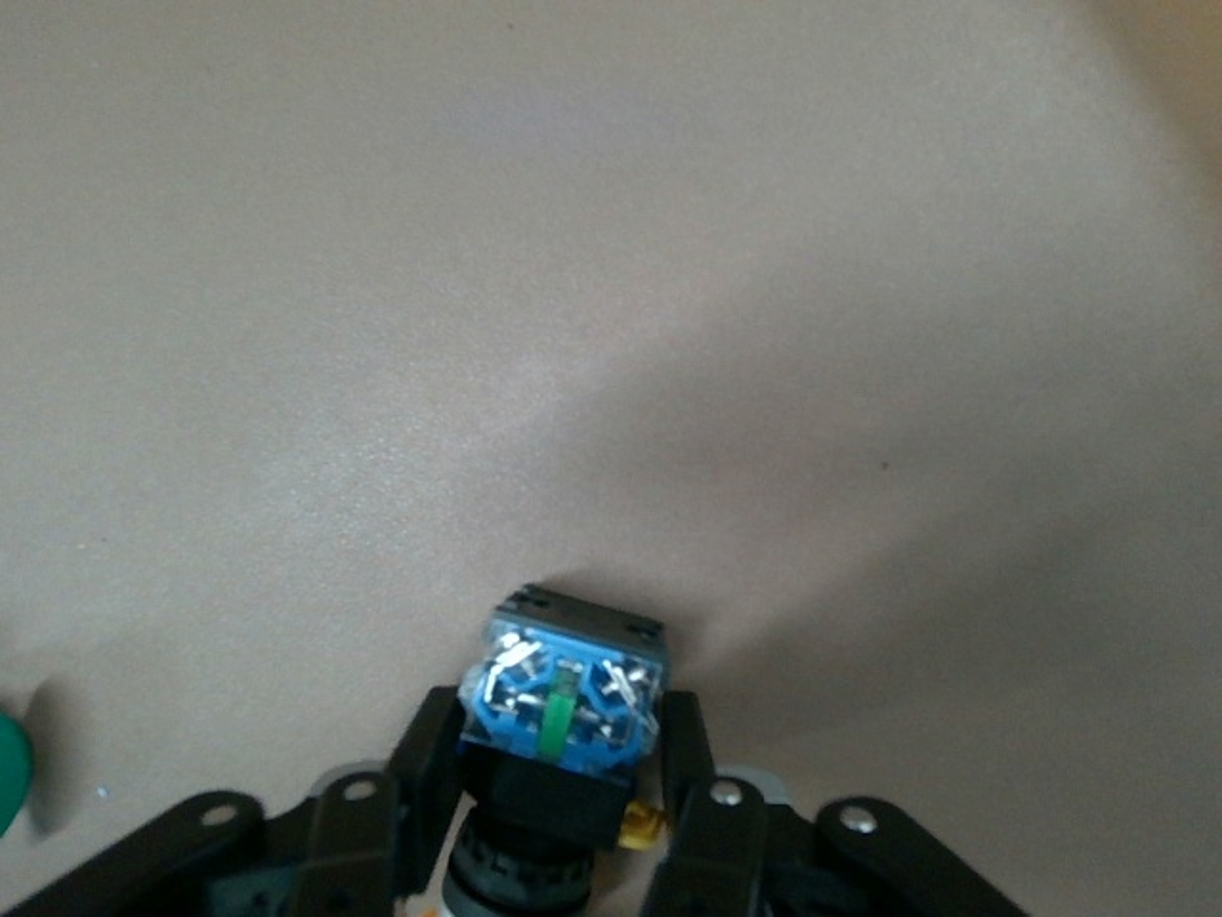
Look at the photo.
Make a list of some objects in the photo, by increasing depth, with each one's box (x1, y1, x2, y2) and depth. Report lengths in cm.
green object: [537, 669, 579, 762]; 13.6 cm
yellow plastic piece: [619, 800, 666, 850]; 14.6 cm

